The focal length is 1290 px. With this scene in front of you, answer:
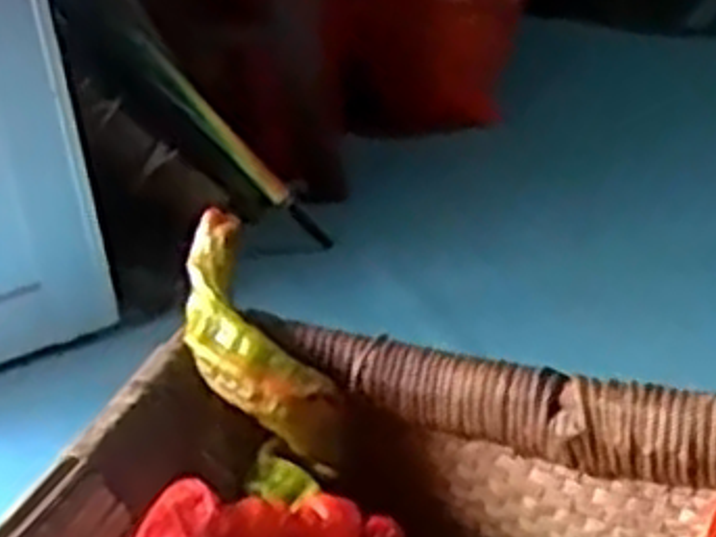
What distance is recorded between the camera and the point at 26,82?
53.02 inches

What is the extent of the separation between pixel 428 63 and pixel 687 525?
142.7cm

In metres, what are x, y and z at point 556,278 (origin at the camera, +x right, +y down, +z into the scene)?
(0.283, 0.015, 1.825)

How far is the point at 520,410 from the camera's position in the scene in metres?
0.607

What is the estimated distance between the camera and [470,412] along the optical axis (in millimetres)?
620

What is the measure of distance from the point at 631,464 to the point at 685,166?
173.6 centimetres

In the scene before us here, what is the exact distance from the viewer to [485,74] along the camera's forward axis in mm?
2043

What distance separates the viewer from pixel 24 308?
1517 mm

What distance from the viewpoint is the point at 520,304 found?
1759 mm

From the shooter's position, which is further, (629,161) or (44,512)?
(629,161)

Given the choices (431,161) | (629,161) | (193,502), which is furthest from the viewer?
(629,161)

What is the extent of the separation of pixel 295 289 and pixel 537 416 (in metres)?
1.062

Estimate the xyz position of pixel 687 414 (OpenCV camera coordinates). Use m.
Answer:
(0.148, 0.066, 0.572)

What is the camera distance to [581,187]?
2.097m

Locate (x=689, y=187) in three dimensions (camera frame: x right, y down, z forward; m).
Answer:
(0.572, -0.140, 2.179)

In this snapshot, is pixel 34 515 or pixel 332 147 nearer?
pixel 34 515

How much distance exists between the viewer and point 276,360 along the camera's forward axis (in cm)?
62.8

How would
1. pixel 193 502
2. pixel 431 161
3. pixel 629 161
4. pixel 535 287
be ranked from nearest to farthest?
1. pixel 193 502
2. pixel 535 287
3. pixel 431 161
4. pixel 629 161

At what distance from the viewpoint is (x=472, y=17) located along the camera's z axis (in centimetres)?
195.6

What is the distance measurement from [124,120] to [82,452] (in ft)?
3.792

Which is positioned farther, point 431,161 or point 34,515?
point 431,161

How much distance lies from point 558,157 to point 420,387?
1598 mm

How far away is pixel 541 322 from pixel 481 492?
43.69 inches
